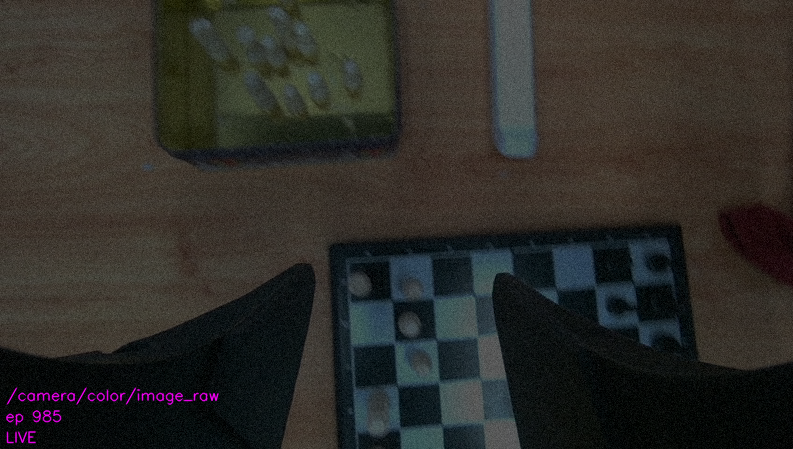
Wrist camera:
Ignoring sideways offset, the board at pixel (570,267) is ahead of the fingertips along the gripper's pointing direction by 100 millimeters.
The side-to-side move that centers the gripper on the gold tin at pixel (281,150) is 88 millimeters left.
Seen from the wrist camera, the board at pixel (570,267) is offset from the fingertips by 130 millimeters right.
